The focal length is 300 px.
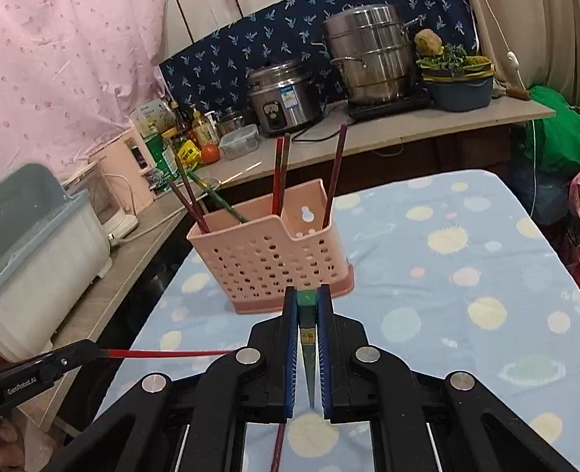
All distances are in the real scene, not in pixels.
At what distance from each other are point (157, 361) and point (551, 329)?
53.4cm

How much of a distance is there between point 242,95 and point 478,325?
1.35 m

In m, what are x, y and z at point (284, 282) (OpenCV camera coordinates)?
(-0.008, 0.062, 0.400)

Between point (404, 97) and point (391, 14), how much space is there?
282 mm

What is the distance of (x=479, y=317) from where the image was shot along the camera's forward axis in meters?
0.28

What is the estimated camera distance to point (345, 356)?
0.08 m

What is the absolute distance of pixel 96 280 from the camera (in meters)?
0.59

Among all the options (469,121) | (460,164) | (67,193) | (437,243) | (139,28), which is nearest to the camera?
(437,243)

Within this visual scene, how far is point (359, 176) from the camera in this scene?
2.947ft

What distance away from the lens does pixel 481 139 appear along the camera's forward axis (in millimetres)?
760

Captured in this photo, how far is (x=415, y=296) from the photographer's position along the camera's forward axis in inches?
13.74

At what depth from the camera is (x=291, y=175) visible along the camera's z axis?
916mm

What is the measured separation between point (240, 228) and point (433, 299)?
24.7cm

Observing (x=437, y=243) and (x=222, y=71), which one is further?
(x=222, y=71)

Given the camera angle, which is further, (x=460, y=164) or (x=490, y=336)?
(x=460, y=164)

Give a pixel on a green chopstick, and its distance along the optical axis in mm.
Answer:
[307,329], 118 mm

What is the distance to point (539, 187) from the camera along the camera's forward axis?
78.6 centimetres

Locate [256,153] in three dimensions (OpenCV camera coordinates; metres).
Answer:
(-0.118, -0.285, 1.026)
